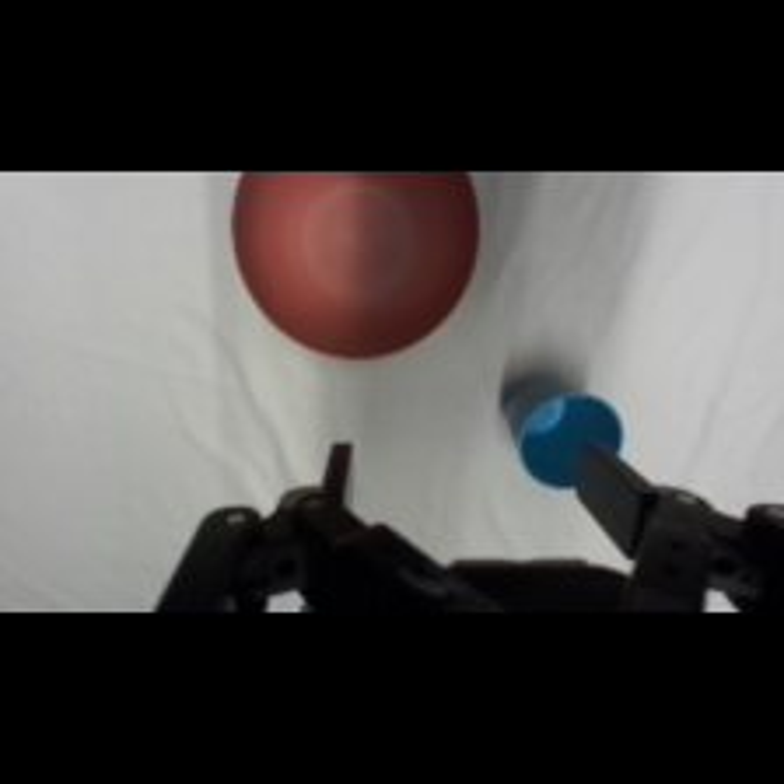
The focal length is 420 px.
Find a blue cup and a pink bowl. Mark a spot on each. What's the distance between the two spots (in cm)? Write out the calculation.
Blue cup: pixel (565, 435), depth ≈ 38.5 cm
Pink bowl: pixel (355, 257), depth ≈ 36.0 cm
Gap across the image ≈ 24.4 cm
Depth gap = 38.5 − 36.0 = 2.5 cm
Distance = √(gap across the image² + depth gap²) = √(24.4² + 2.5²) = 24.5 cm
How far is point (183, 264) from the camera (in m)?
0.36
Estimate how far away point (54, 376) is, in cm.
39.2
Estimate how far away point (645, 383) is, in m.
0.40
